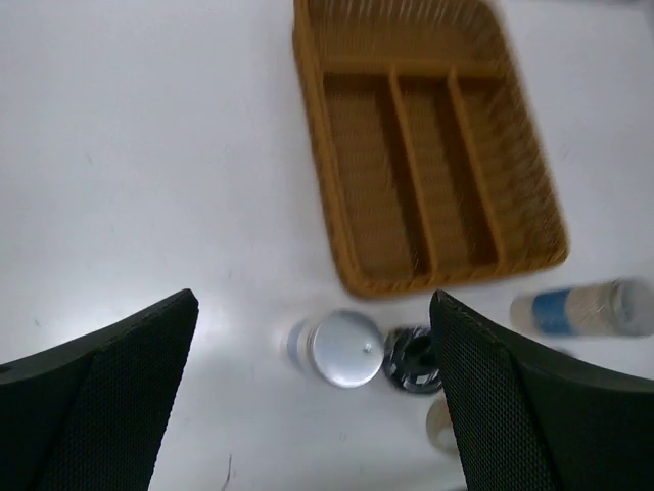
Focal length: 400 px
Give me the side offset to the basket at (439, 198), measured from the fingertips. (in cm) Return JSON. Use signs: + is right. Answer: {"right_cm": 14.8}
Compute the depth of the basket in camera coordinates. (in cm) Return JSON. Answer: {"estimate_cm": 51.2}
